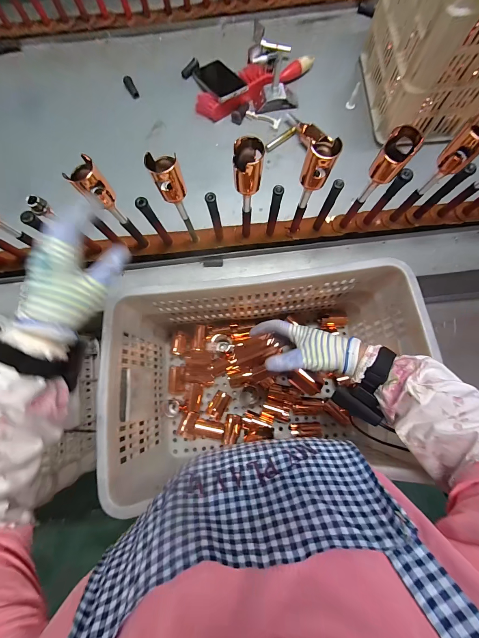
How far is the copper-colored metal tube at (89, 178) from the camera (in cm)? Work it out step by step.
Endpoints: (76, 167), (114, 205)
Physical span: about 7.7 cm
Span in pixels = sqrt((114 - 76)^2 + (205 - 167)^2) = 54 px
Focal length: about 270 px
Depth = focal length * physical span / span in pixels = 270 * 7.7 / 54 = 38.5 cm
